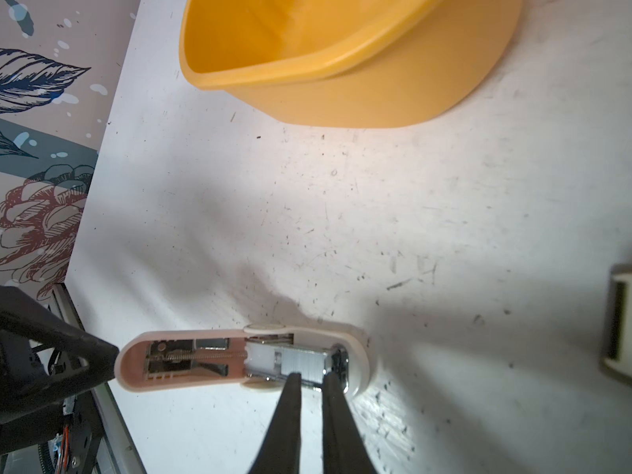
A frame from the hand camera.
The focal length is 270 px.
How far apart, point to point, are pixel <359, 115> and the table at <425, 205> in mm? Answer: 46 mm
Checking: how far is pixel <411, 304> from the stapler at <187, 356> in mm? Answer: 107 mm
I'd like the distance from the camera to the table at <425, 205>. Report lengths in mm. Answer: 115 mm
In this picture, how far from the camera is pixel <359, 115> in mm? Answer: 114 mm
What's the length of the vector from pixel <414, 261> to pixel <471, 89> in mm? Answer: 66 mm
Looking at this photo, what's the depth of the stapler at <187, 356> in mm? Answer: 128 mm
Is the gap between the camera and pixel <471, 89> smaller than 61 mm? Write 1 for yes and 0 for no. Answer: 0
